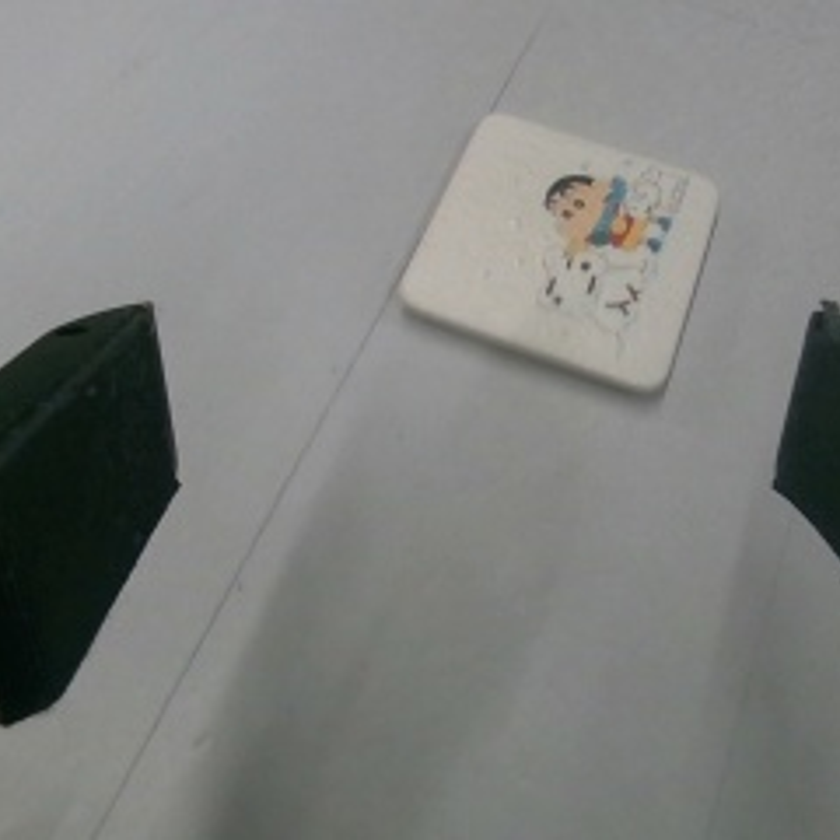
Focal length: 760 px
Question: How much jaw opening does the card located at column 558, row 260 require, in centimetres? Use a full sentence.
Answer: The real width of the card located at column 558, row 260 is roughly 5.8 centimetres.

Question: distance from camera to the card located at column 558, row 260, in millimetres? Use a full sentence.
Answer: In this image, the depth of the card located at column 558, row 260 is roughly 166 millimetres.

